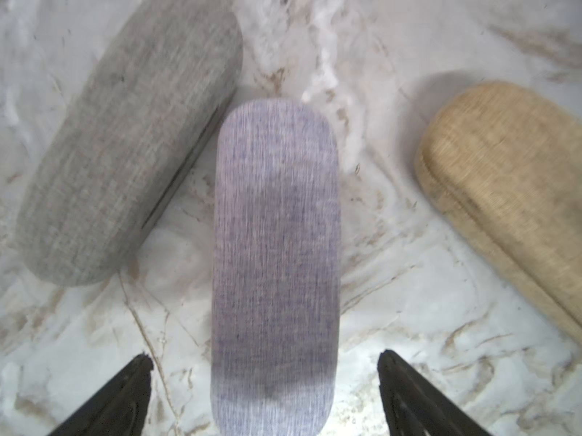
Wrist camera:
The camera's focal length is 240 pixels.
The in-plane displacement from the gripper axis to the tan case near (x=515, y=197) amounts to 11.0 cm to the right and 5.1 cm up.
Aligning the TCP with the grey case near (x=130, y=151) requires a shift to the left.
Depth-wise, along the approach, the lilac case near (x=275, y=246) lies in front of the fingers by 3.3 cm.
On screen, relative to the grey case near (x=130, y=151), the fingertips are lower.
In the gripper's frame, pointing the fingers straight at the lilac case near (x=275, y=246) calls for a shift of 0.5 cm to the right and 3.0 cm up.
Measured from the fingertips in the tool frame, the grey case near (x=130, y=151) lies 6.2 cm to the left, 6.6 cm up and 5.4 cm forward.
